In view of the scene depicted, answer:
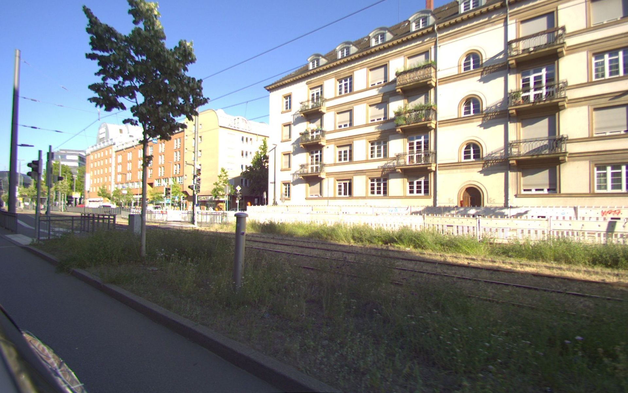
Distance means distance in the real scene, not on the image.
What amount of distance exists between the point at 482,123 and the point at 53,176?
26.8 metres

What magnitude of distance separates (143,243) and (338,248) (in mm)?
6699

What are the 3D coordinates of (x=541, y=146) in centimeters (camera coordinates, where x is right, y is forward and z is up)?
(1461, 2053, 296)

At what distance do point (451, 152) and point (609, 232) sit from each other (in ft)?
48.0

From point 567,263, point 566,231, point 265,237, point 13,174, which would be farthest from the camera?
point 13,174

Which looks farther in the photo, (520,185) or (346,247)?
(520,185)

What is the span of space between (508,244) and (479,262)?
3.46 meters

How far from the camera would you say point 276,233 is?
17632 mm

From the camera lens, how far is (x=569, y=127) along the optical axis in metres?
19.5

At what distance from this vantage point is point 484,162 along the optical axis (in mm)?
22428

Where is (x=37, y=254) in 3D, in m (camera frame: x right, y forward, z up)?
(-7.33, 8.81, -1.56)

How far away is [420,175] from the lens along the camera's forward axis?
84.1ft

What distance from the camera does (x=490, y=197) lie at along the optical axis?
2217 cm

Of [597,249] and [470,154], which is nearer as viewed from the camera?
[597,249]

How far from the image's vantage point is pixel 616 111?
1830 cm

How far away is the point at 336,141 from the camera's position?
3120 centimetres

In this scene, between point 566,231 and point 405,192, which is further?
point 405,192

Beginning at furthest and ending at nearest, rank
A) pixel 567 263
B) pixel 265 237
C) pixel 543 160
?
pixel 543 160
pixel 265 237
pixel 567 263

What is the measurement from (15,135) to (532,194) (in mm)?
30918

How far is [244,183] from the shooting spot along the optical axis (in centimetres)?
6397

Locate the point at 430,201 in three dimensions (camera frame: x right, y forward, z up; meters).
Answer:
(9.30, 24.91, -0.47)

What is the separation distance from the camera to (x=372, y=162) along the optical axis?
2847 centimetres

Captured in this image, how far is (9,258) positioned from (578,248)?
52.0 feet
